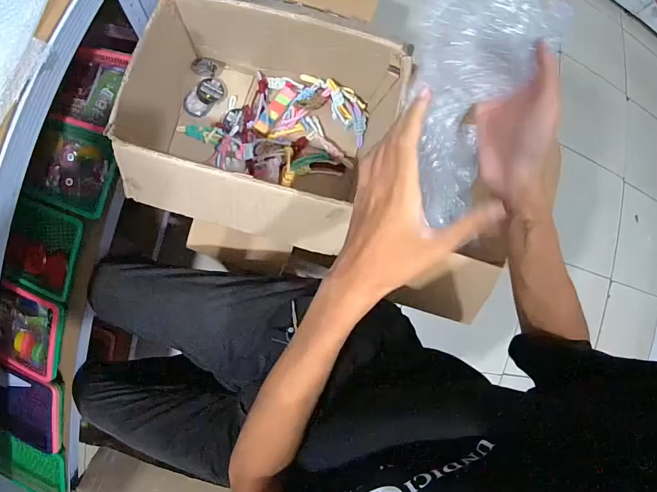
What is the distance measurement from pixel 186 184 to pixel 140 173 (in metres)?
0.063

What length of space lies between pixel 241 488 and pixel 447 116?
391 millimetres

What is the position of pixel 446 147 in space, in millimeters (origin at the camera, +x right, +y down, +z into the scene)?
(100, -84, 318)

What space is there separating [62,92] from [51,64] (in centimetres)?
29.1

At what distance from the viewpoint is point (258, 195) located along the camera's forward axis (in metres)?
0.441

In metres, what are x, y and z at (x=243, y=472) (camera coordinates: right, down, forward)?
(-0.083, 0.218, 0.326)

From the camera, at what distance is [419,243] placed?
0.292 meters

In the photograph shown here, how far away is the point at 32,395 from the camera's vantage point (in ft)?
1.621

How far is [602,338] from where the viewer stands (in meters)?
1.171

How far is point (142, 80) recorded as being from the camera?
445 millimetres

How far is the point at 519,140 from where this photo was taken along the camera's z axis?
0.913ft

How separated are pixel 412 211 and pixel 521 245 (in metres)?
0.117

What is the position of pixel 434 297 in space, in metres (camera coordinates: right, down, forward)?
(0.162, 0.081, 0.586)

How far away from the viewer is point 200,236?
0.611 meters

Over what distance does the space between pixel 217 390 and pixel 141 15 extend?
53.3 centimetres

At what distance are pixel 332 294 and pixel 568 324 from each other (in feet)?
0.770

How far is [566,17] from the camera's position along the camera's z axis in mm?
248

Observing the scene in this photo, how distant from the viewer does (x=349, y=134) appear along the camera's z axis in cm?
62.7
